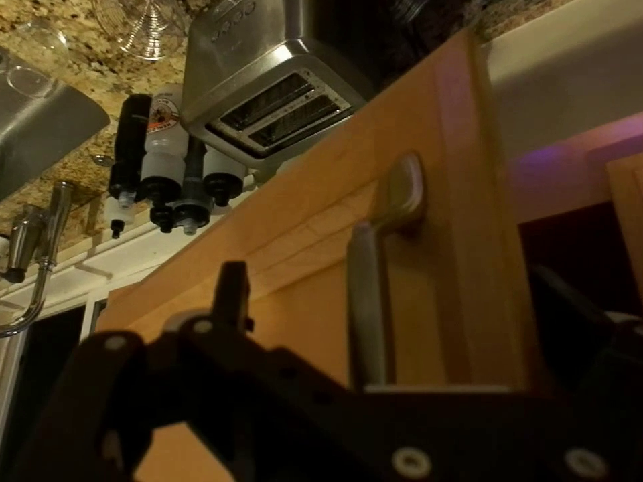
<question>what is distance of the spot at 364,99 to the camera
(in cm) Tell me briefly.</question>
<answer>I'd estimate 65.8 cm.</answer>
<question>Depth of the spot at 350,79 from the viewer? (in cm) Tell me briefly.</question>
<answer>The camera is 63.3 cm from the spot at 350,79.</answer>
<question>Would the spot at 176,160 be more than 49 cm from the camera in this shot? True or false?</question>
<answer>True</answer>
<question>Okay, how far behind the spot at 396,407 does the spot at 514,299 sit? (in cm) Tell me briefly.</question>
<answer>That's about 4.0 cm.</answer>
<question>Give the depth of the spot at 581,169 relative to the camera. (in cm) Tell me briefly.</question>
<answer>Close to 25.3 cm.</answer>
<question>Tell me how far into the scene the spot at 50,335 sits, measured from the camera. (in cm) Tell me briefly.</question>
<answer>About 150.7 cm.</answer>
